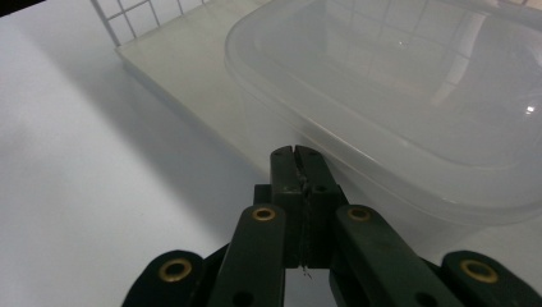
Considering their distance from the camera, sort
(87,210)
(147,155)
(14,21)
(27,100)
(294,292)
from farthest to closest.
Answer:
(14,21) → (27,100) → (147,155) → (87,210) → (294,292)

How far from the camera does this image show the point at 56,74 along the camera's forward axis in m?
0.236

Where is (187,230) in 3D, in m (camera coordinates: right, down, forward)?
(-0.046, 0.043, 0.153)

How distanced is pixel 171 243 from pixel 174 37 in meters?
0.173

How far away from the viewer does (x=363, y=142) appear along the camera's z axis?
8.3 cm

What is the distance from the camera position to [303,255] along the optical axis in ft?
0.266

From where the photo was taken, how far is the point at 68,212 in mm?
162

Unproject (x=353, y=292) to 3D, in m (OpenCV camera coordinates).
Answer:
(0.019, 0.032, 0.064)

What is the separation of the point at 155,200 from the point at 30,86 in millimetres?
167

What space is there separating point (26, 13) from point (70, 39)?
0.082 meters

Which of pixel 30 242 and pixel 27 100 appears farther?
pixel 27 100

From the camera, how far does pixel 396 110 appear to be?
9.3 cm

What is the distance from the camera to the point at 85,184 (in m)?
0.173

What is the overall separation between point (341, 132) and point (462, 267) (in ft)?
0.148

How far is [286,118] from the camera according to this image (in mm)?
99

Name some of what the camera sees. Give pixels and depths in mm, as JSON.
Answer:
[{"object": "pale shelf board", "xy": [185, 70], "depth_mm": 209}]

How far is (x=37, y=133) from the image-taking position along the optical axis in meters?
0.199

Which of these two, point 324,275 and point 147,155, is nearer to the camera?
point 324,275
